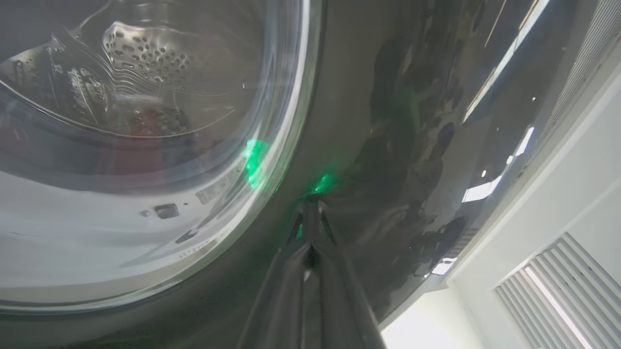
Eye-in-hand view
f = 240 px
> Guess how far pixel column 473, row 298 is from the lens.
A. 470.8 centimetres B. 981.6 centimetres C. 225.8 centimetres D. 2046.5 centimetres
C
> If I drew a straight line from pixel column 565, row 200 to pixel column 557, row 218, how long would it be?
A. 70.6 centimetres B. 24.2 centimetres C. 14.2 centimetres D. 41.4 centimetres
C
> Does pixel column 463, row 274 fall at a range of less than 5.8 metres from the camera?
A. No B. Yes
B
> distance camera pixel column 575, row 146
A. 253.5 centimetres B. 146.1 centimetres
B
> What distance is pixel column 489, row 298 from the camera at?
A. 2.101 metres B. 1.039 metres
A
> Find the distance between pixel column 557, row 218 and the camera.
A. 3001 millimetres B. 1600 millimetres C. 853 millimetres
B
